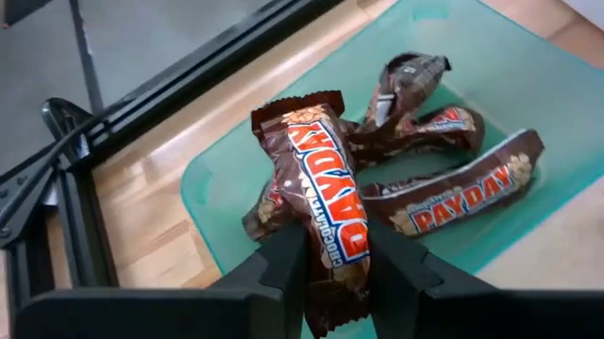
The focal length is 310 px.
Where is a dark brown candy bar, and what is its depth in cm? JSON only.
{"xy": [422, 203], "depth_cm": 15.9}
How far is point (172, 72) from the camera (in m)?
0.279
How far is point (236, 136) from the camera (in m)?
0.248
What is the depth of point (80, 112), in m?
0.284
